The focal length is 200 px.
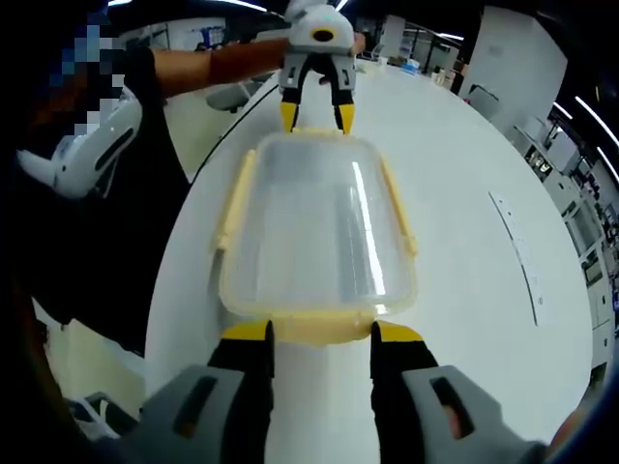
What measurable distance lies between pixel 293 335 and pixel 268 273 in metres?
0.102

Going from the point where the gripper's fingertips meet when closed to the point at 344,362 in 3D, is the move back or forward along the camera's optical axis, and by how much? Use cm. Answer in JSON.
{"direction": "forward", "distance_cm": 3.4}

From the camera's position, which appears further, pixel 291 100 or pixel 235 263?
pixel 291 100

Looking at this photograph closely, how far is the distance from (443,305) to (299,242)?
185mm

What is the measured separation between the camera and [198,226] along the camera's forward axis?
0.232m

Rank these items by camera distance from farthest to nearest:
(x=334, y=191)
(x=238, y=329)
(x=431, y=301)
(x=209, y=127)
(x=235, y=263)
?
(x=209, y=127) → (x=334, y=191) → (x=431, y=301) → (x=235, y=263) → (x=238, y=329)

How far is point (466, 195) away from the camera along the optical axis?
305 millimetres

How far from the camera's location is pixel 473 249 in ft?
0.787

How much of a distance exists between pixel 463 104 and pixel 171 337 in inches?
60.01

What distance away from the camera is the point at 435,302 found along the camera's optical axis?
0.197 m

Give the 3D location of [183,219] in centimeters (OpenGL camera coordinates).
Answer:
(-19.0, 2.1, -23.7)

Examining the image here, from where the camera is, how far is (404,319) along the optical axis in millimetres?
187

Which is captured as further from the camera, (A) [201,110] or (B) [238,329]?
(A) [201,110]

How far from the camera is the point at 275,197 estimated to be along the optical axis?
0.861 ft

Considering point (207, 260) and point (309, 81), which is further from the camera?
point (309, 81)

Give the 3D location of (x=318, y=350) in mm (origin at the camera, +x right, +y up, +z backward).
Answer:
(-1, -107, -168)

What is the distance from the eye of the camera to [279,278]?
205 millimetres

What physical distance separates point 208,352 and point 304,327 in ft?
0.404

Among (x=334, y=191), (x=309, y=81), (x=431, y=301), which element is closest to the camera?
(x=431, y=301)

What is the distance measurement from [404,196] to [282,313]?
9.75 inches

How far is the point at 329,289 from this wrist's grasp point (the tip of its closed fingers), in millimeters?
74

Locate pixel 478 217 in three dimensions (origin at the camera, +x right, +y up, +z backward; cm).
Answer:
(27.6, 3.0, -27.7)

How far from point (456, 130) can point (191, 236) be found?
0.748 metres

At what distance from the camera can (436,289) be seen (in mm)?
206

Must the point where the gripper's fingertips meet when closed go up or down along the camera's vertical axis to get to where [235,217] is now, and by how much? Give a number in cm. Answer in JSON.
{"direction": "up", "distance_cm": 6.9}

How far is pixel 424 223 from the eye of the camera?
0.258m

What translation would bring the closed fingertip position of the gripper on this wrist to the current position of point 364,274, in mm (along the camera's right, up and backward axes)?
(36, 14, -84)
